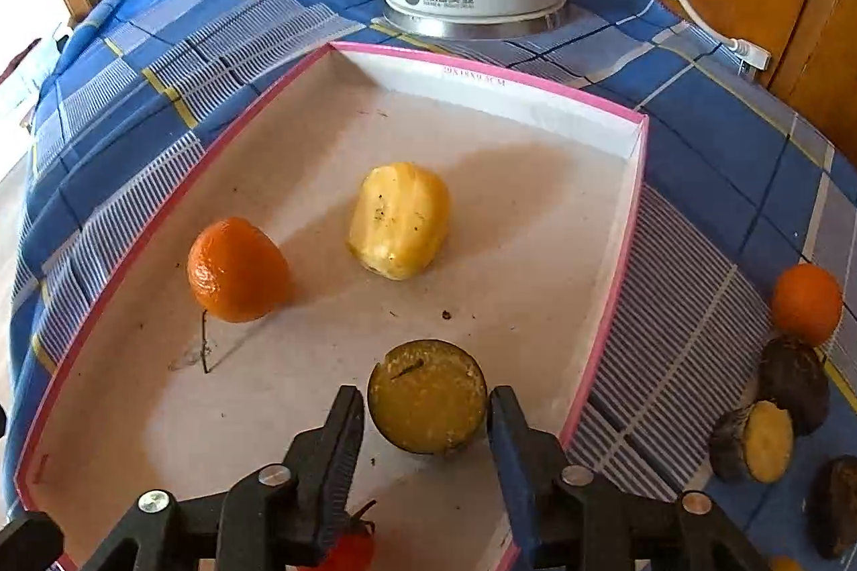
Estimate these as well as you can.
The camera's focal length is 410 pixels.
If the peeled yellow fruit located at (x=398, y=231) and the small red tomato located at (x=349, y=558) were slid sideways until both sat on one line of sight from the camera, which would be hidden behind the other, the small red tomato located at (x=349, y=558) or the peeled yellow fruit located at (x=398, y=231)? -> The peeled yellow fruit.
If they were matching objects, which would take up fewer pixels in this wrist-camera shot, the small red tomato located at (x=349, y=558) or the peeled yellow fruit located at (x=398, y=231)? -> The peeled yellow fruit.
